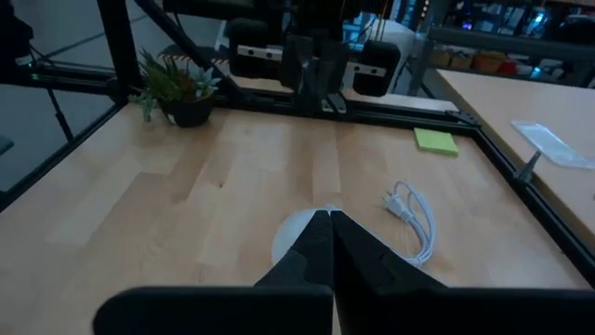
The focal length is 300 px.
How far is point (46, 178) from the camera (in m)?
0.42
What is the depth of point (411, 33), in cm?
245.7
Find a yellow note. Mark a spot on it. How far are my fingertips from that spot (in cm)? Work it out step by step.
Where the fingertips would meet: pixel (329, 220), depth ≈ 10.9 cm
Yellow note: pixel (434, 140), depth ≈ 61.1 cm
Ahead = object depth - fingertip depth = 61.1 - 10.9 = 50.2 cm
Right of the fingertips ≈ 26.2 cm
Down from the fingertips ≈ -7.6 cm
Total distance = √(ahead² + right² + down²) = √(50.2² + 26.2² + (-7.6)²) = 57.1 cm
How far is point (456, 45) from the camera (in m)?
2.27
